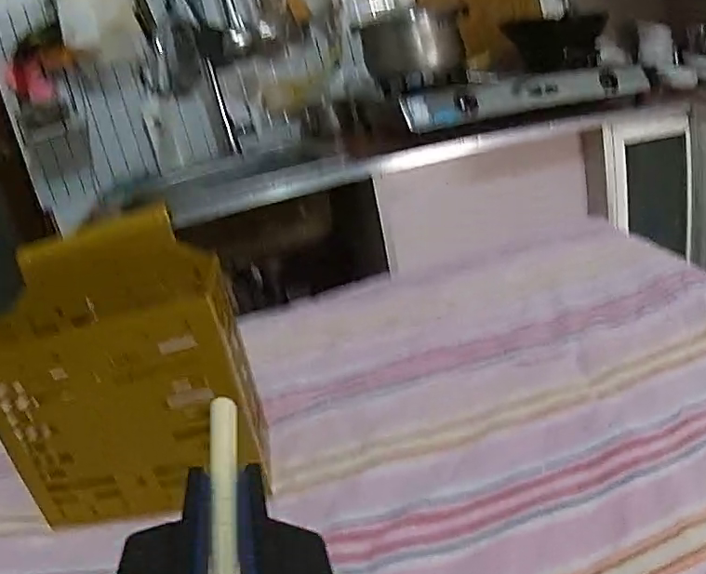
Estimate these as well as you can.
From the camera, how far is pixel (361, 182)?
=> Approximately 112.4 centimetres.
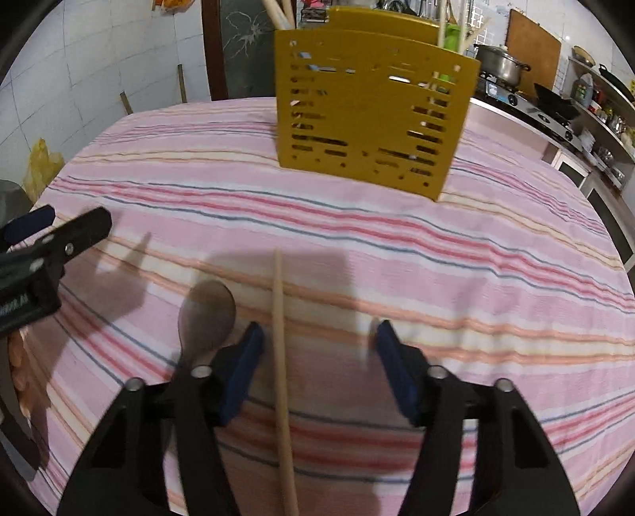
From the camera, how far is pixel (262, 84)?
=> Approximately 124.5 centimetres.
